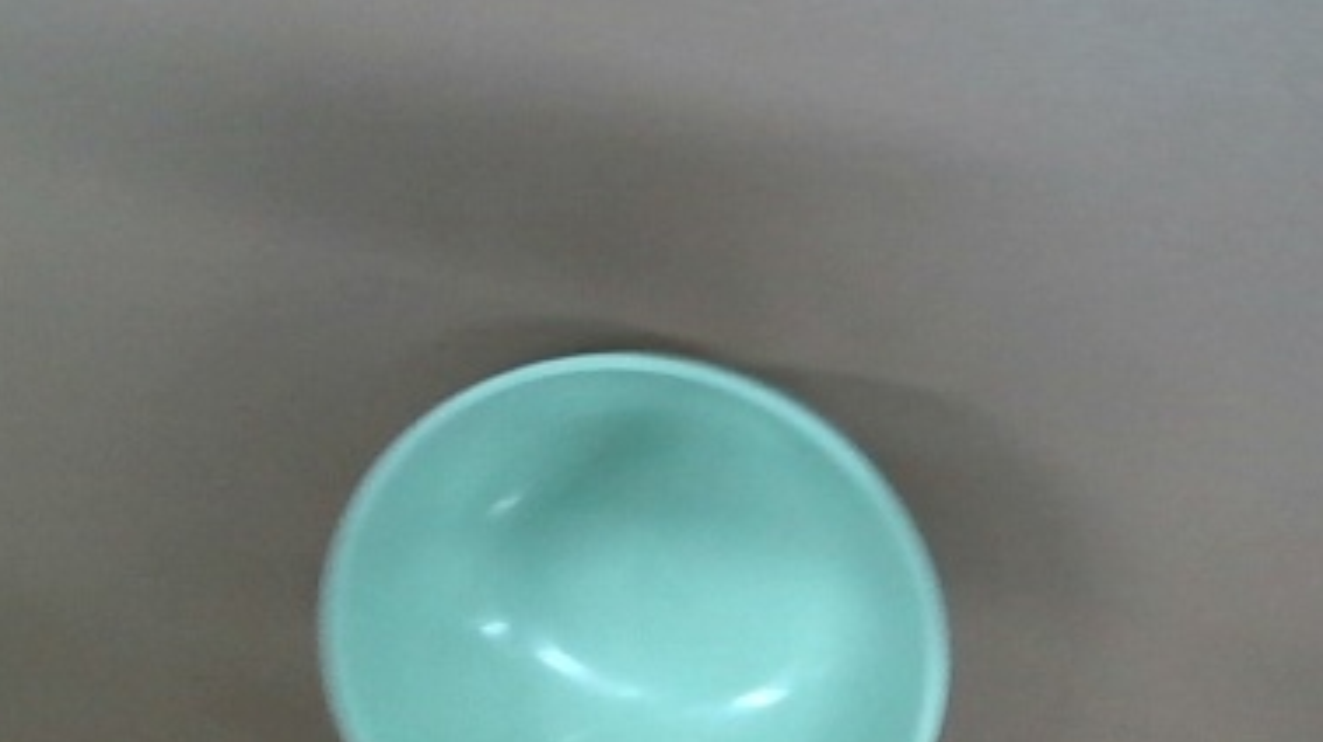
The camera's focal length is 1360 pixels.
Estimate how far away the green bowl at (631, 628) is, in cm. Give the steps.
Actual span: about 14.3 cm
Edges: (323, 644), (946, 644)
Span in pixels = 946 - 323 = 623 px
Depth = focal length * actual span / span in pixels = 1360 * 14.3 / 623 = 31.2 cm
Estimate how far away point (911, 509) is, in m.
0.336
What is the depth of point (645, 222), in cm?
32.4
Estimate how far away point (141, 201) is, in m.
0.331
